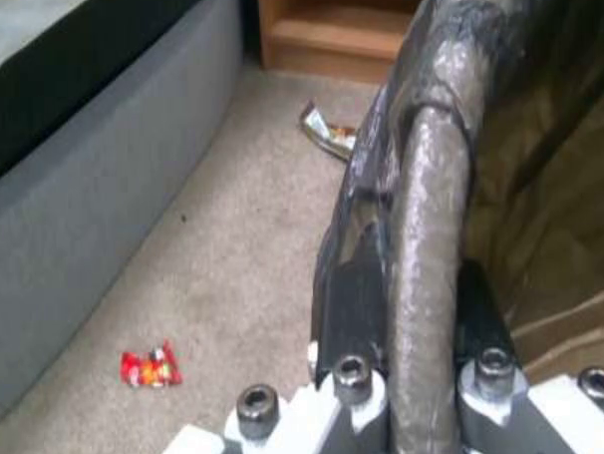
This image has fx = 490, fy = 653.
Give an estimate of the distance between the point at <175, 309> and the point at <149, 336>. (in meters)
0.047 m.
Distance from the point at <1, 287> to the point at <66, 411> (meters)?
0.133 m.
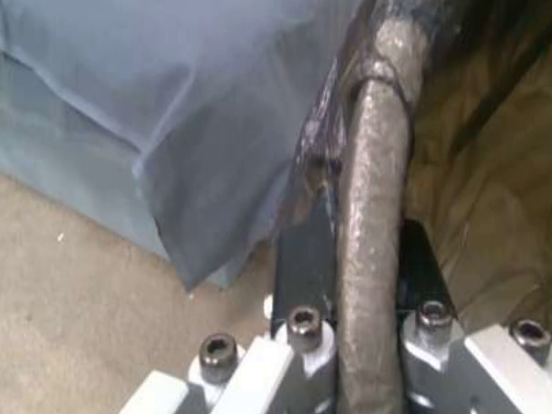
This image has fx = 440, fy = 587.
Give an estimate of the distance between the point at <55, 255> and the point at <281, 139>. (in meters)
0.401 m.
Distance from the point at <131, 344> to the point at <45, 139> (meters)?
0.241 m.
